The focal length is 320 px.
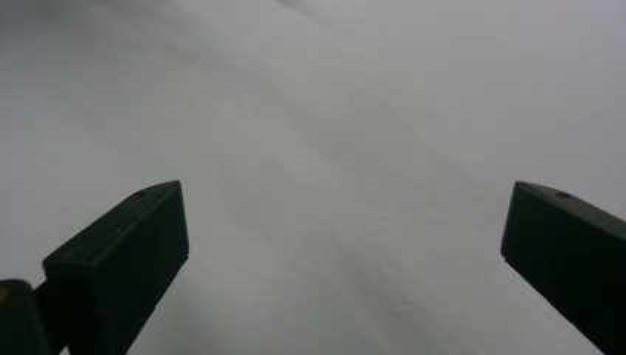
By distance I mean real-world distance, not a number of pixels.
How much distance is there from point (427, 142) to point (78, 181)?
0.212 metres

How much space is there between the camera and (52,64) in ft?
0.795

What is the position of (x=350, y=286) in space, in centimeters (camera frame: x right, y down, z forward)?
(1.9, 5.3, 15.6)

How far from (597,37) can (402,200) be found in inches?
7.54

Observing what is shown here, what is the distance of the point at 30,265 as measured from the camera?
17.1 cm

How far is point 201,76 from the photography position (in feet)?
0.750

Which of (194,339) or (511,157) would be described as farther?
(511,157)

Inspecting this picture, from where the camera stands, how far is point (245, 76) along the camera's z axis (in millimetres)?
226

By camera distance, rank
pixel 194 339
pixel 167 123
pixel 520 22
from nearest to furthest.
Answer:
1. pixel 194 339
2. pixel 167 123
3. pixel 520 22

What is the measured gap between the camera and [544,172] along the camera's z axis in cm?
17.8

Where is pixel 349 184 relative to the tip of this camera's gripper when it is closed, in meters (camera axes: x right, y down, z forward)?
(0.012, -0.003, 0.069)

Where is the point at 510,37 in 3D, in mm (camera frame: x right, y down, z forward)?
(142, -100, 228)

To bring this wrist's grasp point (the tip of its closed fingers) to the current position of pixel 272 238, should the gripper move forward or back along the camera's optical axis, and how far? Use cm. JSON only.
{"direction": "forward", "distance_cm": 5.7}

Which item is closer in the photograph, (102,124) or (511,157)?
(511,157)

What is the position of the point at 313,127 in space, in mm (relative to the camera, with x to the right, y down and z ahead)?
(1, -31, 201)

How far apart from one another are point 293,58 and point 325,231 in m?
0.131

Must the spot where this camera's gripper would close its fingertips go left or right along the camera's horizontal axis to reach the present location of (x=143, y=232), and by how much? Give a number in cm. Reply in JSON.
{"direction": "left", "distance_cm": 4.7}

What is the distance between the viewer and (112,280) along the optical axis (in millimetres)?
62

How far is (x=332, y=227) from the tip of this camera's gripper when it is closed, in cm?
6.2

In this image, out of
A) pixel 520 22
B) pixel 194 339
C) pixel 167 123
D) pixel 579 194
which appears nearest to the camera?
pixel 194 339

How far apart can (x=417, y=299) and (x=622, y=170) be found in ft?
0.451

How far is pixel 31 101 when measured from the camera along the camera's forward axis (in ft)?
0.740

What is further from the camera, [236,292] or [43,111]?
[43,111]

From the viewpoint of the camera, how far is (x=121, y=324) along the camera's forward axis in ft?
0.209

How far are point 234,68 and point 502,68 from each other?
18.5 cm

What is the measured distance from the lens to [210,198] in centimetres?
18.3

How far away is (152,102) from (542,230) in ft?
0.745
